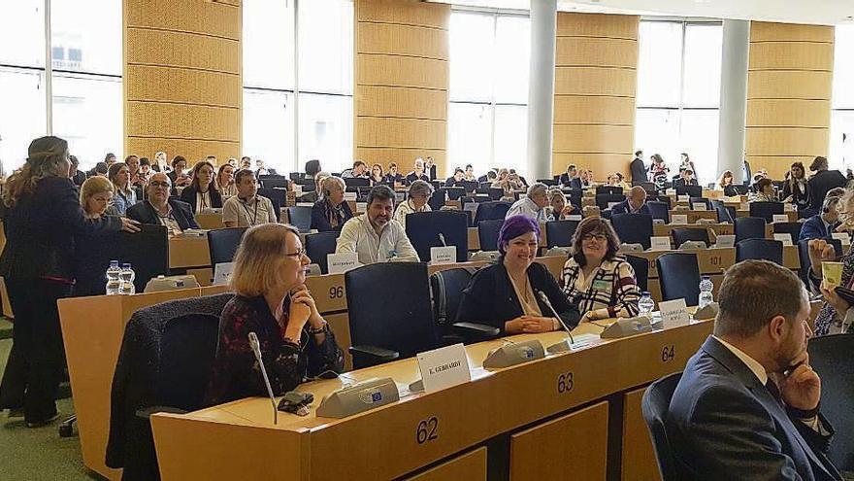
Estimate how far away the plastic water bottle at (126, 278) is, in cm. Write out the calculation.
Opposite edges: (127, 263), (127, 294)
Actual size across the line of sight ≈ 15.7 cm
Apparent size = 294 - 263 = 31 px
Focal length ≈ 890 px
Depth = focal length · actual size / apparent size = 890 · 15.7 / 31 = 450.7 cm
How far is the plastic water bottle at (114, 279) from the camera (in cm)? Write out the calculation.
Opposite edges: (114, 260), (113, 295)
Actual size across the line of sight ≈ 18.1 cm
Apparent size = √((114 - 113)² + (295 - 260)²) = 35 px
Depth = focal length · actual size / apparent size = 890 · 18.1 / 35 = 460.3 cm
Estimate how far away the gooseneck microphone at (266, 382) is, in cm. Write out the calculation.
Opposite edges: (251, 332), (278, 422)
Actual size across the line of sight ≈ 24.7 cm
Apparent size = √((278 - 251)² + (422 - 332)²) = 94 px
Depth = focal length · actual size / apparent size = 890 · 24.7 / 94 = 233.9 cm
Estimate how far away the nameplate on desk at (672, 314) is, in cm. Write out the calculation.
Opposite edges: (660, 316), (688, 310)
Actual size across the line of sight ≈ 12.5 cm
Apparent size = √((688 - 660)² + (316 - 310)²) = 29 px
Depth = focal length · actual size / apparent size = 890 · 12.5 / 29 = 383.6 cm
